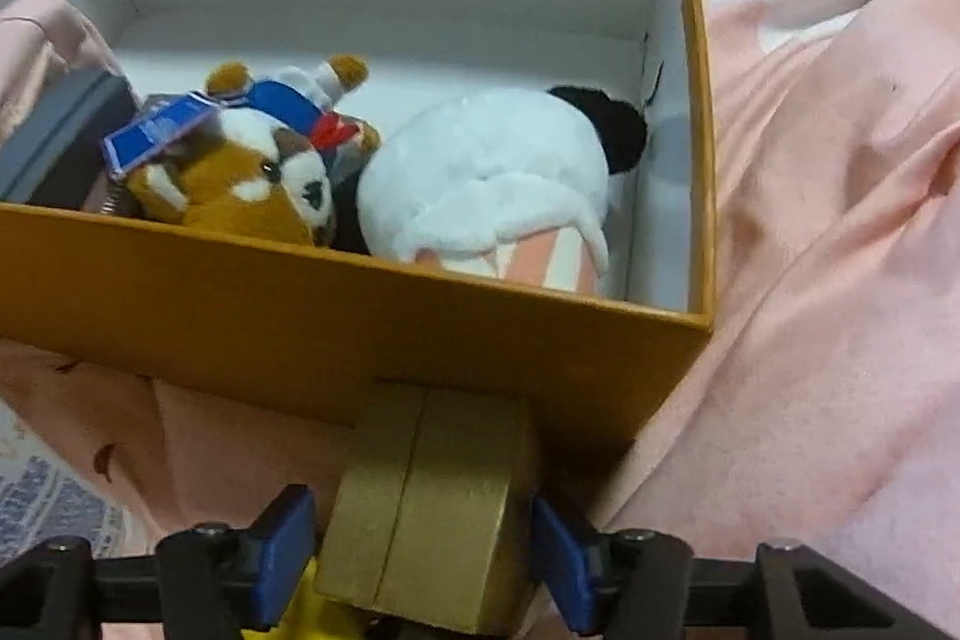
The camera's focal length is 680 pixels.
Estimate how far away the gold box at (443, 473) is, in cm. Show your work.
Actual size ≈ 5.9 cm
Edges: (417, 622), (458, 390)
Size in pixels = √((458 − 417)² + (622 − 390)²) = 236 px
Distance from the camera = focal length × actual size ÷ size in pixels = 680 × 5.9 ÷ 236 = 17.0 cm
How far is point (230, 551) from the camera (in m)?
0.10
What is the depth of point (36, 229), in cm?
14.6
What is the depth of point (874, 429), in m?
0.12
